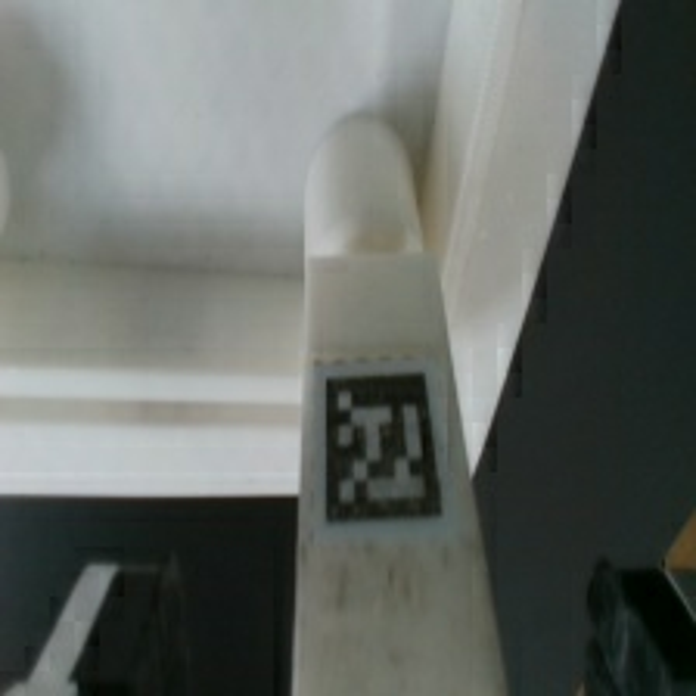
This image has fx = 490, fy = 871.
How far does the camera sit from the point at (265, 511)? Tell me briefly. Roughly 21 centimetres.
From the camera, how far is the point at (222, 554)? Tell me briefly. Roughly 22 centimetres from the viewpoint.
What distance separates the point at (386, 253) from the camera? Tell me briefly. Maybe 12 centimetres.
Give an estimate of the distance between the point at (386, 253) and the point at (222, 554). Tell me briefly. 14 centimetres
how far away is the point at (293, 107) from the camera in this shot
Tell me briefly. 14 centimetres or so.
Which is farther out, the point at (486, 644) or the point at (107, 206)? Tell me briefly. I'd go with the point at (107, 206).
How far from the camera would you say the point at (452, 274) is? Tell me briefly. About 13 centimetres.
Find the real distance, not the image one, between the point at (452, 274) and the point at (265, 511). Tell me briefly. About 12 centimetres, straight-line.
